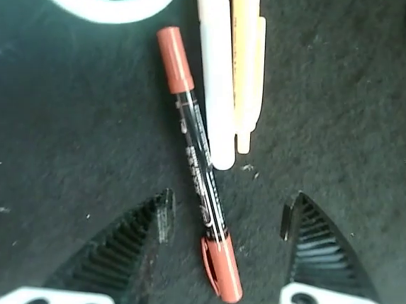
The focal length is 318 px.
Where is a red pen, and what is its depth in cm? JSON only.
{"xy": [200, 171], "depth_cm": 15.6}
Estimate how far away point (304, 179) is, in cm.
18.2
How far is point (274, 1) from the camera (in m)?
0.153
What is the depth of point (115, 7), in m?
0.138
